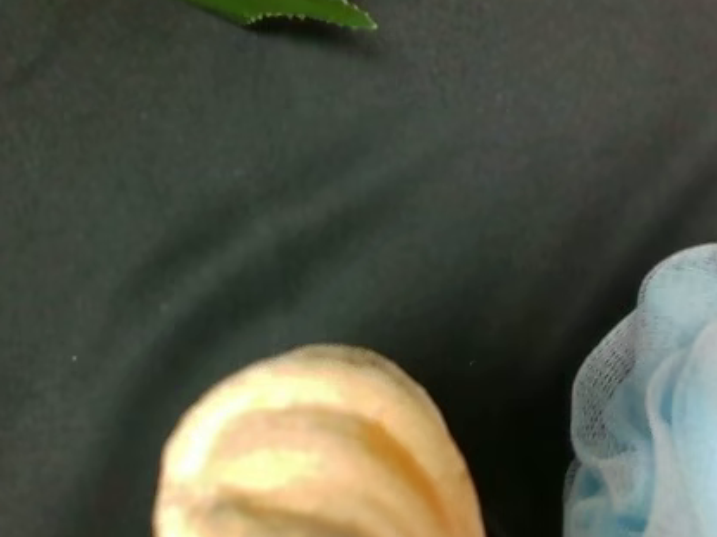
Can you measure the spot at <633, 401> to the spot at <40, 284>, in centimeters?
roughly 14.1 centimeters

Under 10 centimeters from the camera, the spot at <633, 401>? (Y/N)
N

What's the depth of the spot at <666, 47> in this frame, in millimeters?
It's about 298 millimeters away.

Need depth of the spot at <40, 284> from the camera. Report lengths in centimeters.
24.4 centimeters.

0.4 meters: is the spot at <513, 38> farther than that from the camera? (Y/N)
N

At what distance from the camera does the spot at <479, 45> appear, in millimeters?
About 282 millimeters.

